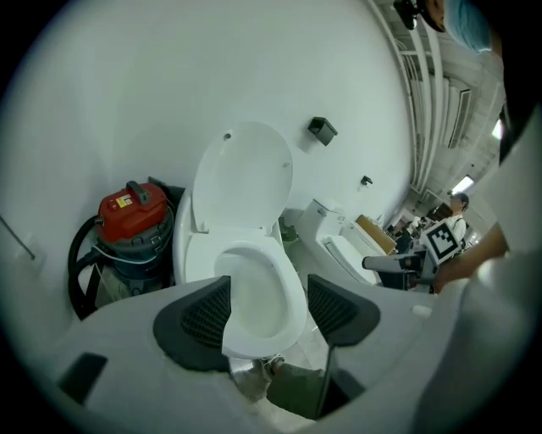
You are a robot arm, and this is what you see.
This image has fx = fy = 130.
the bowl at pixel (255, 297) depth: 46 cm
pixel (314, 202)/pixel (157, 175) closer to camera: pixel (157, 175)
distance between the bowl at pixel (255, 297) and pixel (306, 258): 62 cm
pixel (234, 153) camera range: 38 cm
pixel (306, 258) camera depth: 97 cm
